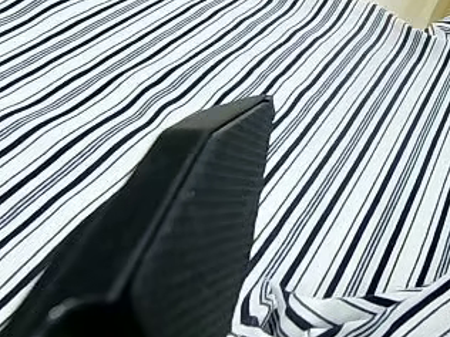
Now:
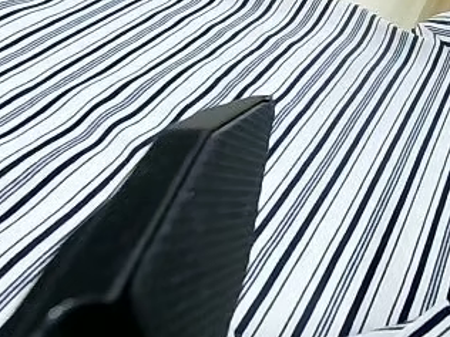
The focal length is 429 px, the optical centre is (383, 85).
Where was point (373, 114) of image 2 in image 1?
[390, 108]
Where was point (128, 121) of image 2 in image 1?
[175, 104]
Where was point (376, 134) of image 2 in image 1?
[392, 127]
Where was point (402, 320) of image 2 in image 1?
[419, 284]
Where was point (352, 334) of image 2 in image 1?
[378, 293]
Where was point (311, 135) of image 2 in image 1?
[336, 123]
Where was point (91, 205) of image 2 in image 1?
hidden
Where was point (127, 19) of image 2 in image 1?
[166, 10]
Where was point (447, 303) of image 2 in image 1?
out of view
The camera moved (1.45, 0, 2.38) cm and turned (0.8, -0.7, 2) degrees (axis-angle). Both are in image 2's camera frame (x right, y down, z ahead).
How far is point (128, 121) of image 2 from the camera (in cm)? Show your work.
Same point in image 1: (175, 104)
Lens distortion: small
Without the rotation = (175, 104) rotated by (-0.8, 0.7, -2) degrees = (182, 117)
Disparity in x = 182 − 128 = 54 px
Pixels from centre = 182 − 383 = -201 px
Depth = (focal length × move right − pixels from centre × move ahead) ÷ disparity = (429 × 1.45 − (-201) × 2.38) ÷ 54 = (622.05 − (-478.38)) ÷ 54 = 1100.43 ÷ 54 = 20.4 cm
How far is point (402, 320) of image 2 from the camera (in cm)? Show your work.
Same point in image 1: (419, 284)
Lens distortion: small
Without the rotation = (419, 284) rotated by (-0.8, 0.7, -2) degrees = (432, 290)
Disparity in x = 432 − 402 = 30 px
Pixels from centre = 432 − 383 = 49 px
Depth = (focal length × move right − pixels from centre × move ahead) ÷ disparity = (429 × 1.45 − 49 × 2.38) ÷ 30 = (622.05 − 116.62) ÷ 30 = 505.43 ÷ 30 = 16.8 cm
